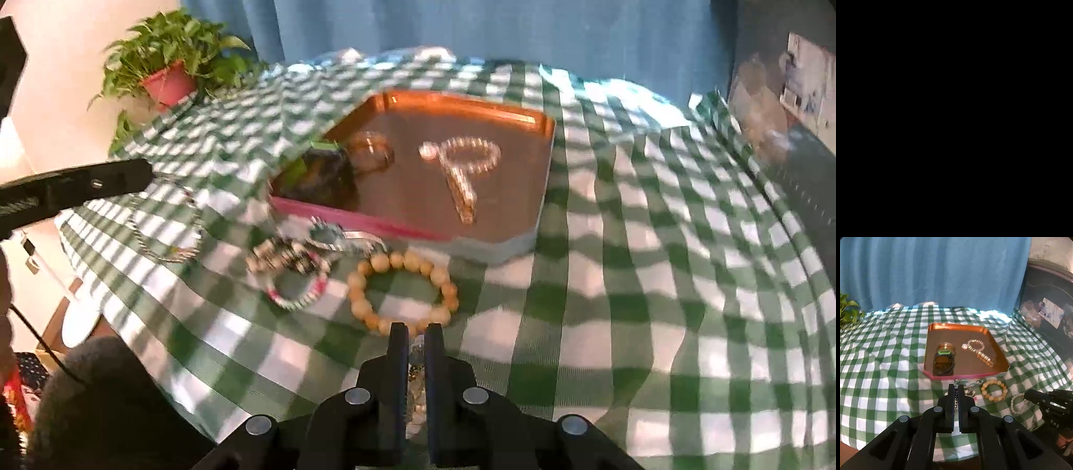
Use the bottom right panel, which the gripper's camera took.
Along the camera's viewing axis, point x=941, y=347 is 14.1 in out.
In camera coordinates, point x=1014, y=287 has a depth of 19.3 in.
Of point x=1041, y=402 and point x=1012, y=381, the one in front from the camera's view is point x=1041, y=402.
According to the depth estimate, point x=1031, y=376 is 11.7 in from the camera.
